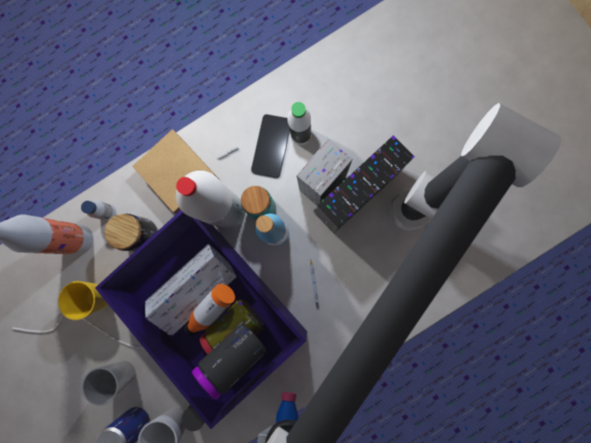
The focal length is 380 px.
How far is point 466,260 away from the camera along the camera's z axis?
89.0 centimetres

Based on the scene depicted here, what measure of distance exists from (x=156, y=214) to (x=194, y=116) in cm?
116.1

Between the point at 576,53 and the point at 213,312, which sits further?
the point at 576,53

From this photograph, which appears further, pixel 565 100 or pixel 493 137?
pixel 565 100

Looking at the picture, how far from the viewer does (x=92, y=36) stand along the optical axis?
2.04 meters

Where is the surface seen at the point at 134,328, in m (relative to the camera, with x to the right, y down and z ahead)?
(-0.339, 0.225, 0.796)

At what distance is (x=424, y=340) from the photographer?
1.79 meters

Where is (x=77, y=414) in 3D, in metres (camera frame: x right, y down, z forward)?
(-0.517, 0.458, 0.894)

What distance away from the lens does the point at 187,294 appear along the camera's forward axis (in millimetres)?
825

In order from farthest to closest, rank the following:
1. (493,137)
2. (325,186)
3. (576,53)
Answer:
(576,53)
(325,186)
(493,137)

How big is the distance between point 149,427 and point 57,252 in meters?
0.43

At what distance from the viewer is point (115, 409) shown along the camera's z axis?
35.07 inches

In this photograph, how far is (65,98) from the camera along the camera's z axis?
2.01 meters

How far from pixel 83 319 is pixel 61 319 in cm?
5.7

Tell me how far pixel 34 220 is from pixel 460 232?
777 millimetres

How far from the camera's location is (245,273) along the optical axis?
2.597ft

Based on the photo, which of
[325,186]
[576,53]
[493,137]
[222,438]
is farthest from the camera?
[576,53]

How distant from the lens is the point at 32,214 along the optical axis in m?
1.95

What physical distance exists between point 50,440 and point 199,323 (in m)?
0.49

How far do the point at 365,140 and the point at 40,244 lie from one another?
0.75 metres

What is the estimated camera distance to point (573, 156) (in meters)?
0.91

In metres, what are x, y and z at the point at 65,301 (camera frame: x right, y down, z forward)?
(-0.519, 0.180, 0.854)

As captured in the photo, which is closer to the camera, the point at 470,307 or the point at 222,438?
the point at 222,438
